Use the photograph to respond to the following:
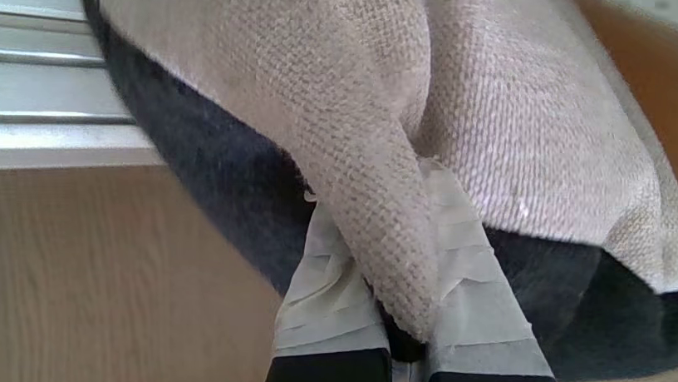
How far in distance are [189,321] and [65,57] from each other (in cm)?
26.5

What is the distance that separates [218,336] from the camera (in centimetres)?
54.5

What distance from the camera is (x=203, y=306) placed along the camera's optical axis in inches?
21.12

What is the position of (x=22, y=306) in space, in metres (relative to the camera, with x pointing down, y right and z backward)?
(0.096, -0.264, -0.449)

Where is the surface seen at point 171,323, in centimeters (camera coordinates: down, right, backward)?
(12.6, -16.0, -51.9)

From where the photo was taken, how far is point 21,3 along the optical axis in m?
0.386

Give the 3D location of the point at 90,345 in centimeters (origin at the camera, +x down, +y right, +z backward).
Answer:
(13.7, -22.0, -47.9)

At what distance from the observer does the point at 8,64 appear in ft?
1.263

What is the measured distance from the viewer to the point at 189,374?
0.529 m

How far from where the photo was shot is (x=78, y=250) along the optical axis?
1.552 feet

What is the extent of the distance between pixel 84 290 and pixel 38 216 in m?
0.074

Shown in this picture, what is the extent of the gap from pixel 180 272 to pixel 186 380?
106 millimetres

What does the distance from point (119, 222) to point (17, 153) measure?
12.0cm

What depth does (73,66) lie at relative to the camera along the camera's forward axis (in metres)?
0.408

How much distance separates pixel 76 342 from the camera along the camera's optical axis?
47.2 cm

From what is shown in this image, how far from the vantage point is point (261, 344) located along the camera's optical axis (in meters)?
0.571
